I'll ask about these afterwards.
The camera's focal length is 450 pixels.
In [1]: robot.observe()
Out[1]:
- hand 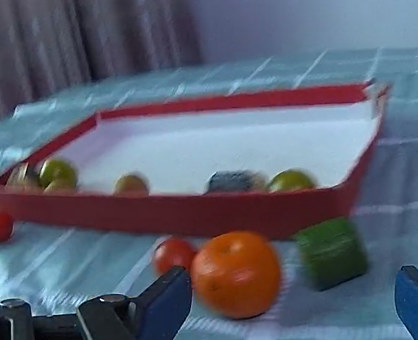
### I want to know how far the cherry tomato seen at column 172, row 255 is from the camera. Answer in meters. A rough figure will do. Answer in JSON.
{"result_m": 0.24}

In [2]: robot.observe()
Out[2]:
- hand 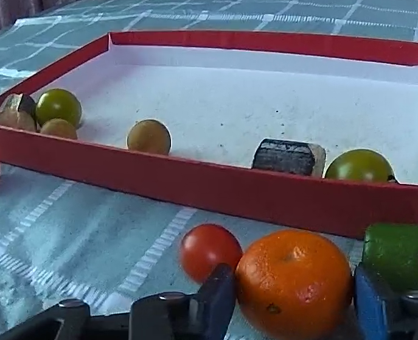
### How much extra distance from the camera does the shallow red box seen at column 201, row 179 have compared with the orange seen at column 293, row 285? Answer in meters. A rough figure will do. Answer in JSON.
{"result_m": 0.09}

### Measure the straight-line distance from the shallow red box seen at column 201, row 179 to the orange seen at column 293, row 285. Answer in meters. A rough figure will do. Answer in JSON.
{"result_m": 0.10}

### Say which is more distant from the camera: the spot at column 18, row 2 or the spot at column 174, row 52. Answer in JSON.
{"result": "spot at column 18, row 2"}

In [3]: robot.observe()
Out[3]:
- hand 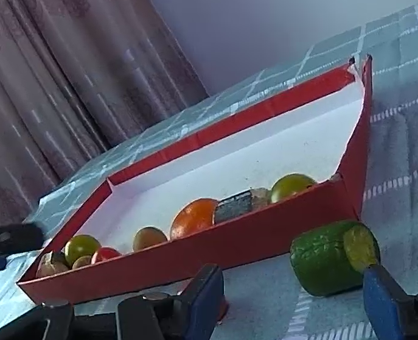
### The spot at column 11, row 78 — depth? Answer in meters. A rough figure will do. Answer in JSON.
{"result_m": 1.10}

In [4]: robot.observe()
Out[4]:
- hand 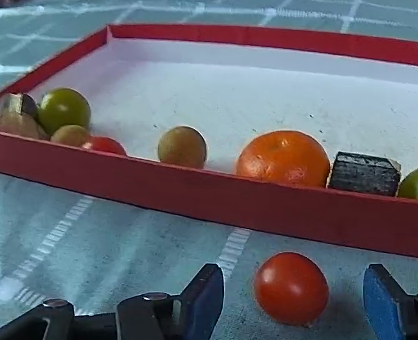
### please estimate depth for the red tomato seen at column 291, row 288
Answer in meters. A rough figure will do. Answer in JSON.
{"result_m": 0.16}

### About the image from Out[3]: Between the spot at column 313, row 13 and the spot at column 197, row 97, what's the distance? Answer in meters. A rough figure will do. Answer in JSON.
{"result_m": 0.53}

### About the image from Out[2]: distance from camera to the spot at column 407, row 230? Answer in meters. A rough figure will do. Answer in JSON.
{"result_m": 0.16}

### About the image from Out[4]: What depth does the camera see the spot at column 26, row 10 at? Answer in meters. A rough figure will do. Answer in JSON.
{"result_m": 0.65}

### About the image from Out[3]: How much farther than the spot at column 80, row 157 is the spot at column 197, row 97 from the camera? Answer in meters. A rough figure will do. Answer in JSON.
{"result_m": 0.38}

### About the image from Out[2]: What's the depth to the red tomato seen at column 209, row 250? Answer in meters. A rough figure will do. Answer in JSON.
{"result_m": 0.18}

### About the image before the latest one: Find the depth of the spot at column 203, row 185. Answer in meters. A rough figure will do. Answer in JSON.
{"result_m": 0.42}

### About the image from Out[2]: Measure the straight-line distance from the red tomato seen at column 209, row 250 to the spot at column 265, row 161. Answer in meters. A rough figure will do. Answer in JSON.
{"result_m": 0.05}

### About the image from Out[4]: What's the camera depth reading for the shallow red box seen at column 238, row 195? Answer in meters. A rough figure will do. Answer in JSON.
{"result_m": 0.20}

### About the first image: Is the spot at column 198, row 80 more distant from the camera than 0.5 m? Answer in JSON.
{"result": true}

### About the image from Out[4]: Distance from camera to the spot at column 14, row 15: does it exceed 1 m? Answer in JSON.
{"result": false}

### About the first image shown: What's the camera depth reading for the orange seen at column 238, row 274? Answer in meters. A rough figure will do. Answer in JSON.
{"result_m": 0.20}

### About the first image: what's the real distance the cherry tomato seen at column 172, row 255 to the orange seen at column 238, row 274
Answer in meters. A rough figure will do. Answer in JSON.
{"result_m": 0.05}

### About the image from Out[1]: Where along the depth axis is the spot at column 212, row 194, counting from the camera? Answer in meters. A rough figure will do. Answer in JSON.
{"result_m": 0.26}

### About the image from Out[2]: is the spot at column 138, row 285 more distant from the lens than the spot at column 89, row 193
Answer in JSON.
{"result": false}

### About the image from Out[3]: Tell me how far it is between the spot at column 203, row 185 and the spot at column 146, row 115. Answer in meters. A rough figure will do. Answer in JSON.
{"result_m": 1.06}

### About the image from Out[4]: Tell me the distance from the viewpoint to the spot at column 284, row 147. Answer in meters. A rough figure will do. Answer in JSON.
{"result_m": 0.20}

